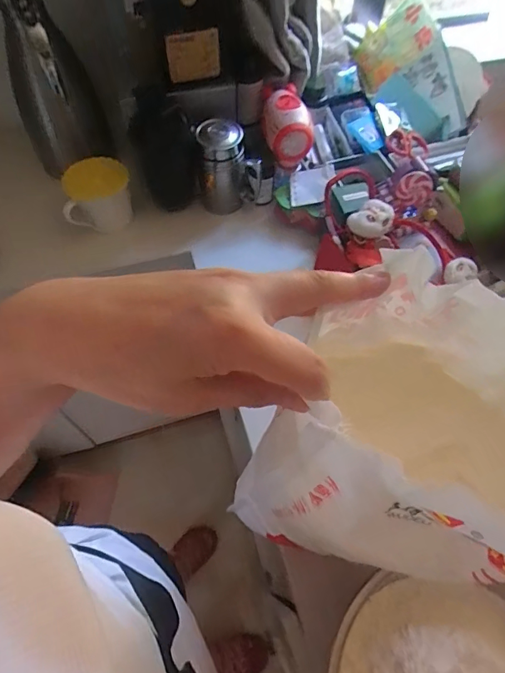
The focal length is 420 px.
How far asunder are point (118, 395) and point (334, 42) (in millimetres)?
861

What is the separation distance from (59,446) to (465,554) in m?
1.139

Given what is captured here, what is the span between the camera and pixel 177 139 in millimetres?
694

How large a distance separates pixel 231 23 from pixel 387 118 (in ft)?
0.999

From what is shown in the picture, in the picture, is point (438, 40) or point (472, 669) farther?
point (438, 40)

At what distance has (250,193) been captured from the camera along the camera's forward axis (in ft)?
2.368

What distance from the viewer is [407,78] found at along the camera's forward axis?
0.803m

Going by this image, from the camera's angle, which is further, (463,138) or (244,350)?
(463,138)

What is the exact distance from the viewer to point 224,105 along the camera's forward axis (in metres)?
0.698

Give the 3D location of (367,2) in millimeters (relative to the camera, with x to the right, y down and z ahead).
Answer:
(244, -707, 882)

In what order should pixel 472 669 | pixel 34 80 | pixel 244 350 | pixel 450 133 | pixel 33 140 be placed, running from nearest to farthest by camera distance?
pixel 244 350, pixel 472 669, pixel 34 80, pixel 450 133, pixel 33 140

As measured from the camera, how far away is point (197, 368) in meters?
0.173

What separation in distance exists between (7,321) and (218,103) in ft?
2.058

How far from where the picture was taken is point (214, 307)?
0.559ft

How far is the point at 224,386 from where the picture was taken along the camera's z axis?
0.188 m

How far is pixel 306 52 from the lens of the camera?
0.712m

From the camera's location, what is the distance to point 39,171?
892 millimetres

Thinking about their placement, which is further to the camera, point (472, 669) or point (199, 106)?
point (199, 106)

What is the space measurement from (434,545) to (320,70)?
81.8 centimetres

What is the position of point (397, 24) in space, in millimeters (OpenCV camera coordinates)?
(274, -589, 787)

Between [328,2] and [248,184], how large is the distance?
1.748 feet

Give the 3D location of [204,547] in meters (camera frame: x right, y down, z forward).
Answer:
(-0.141, 0.621, 1.226)

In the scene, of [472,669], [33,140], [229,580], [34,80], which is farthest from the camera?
[229,580]
